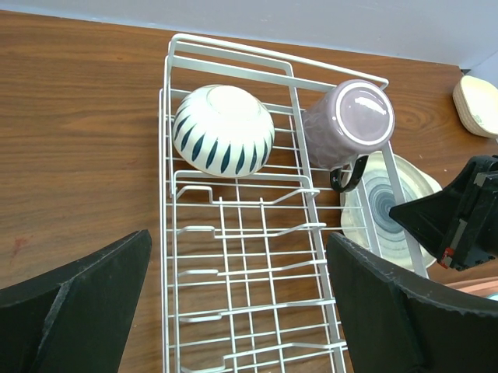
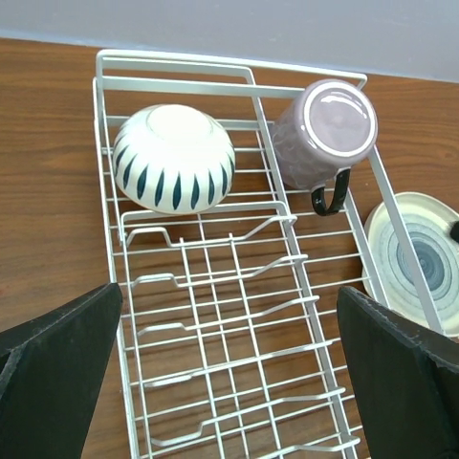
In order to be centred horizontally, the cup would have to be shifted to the left.
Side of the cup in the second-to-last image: right.
